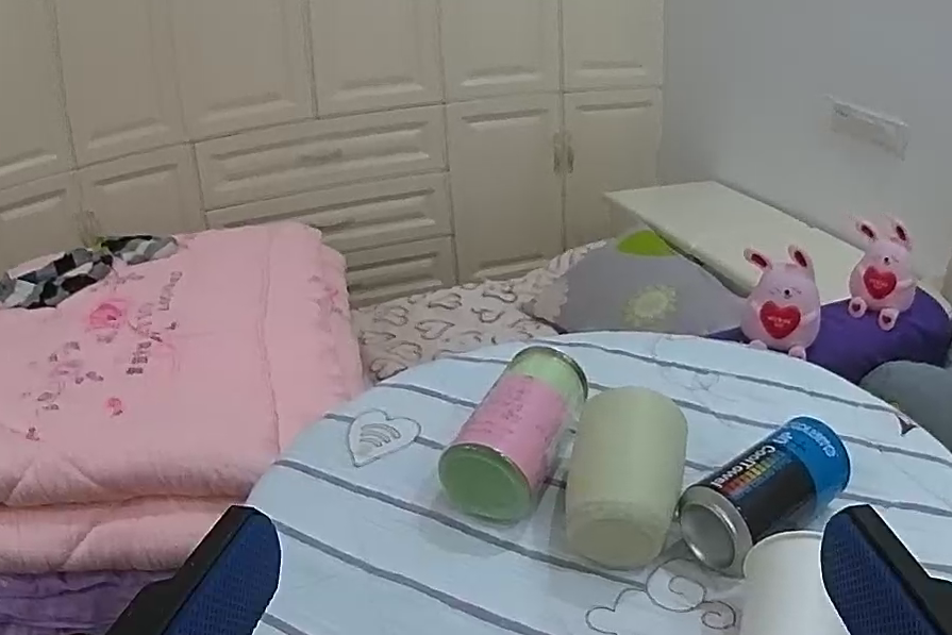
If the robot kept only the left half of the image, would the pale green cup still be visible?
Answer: no
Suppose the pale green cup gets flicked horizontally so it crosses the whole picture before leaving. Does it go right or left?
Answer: left
